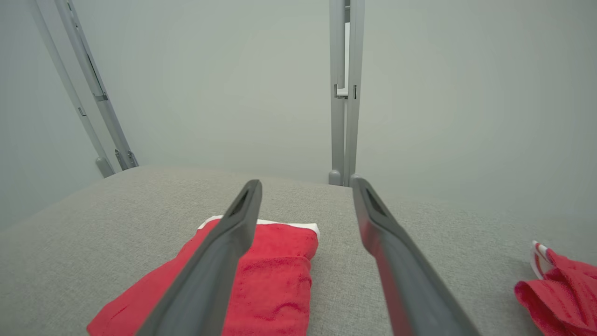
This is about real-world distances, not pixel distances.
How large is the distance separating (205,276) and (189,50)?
33.89 inches

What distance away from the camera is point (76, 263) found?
0.294 metres

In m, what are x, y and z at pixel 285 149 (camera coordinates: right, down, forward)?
(-0.041, -0.056, 0.776)

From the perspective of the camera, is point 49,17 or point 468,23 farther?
point 49,17

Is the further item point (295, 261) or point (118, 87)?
point (118, 87)

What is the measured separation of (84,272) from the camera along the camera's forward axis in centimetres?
27.9

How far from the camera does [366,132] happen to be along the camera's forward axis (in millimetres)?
641

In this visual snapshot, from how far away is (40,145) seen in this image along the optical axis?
31.35 inches

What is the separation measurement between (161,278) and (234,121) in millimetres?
652

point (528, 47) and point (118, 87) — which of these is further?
point (118, 87)

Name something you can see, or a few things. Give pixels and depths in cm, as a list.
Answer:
- garment (275, 271): 20.6 cm

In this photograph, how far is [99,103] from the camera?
0.990 meters

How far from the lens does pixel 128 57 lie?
85.9 cm

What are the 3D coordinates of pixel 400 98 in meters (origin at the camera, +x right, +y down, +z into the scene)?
(0.256, -0.169, 0.572)

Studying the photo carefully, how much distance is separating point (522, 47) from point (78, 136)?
4.760 ft

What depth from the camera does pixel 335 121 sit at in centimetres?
66.9

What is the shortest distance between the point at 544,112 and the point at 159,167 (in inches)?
35.45

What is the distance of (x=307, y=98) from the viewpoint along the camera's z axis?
670mm
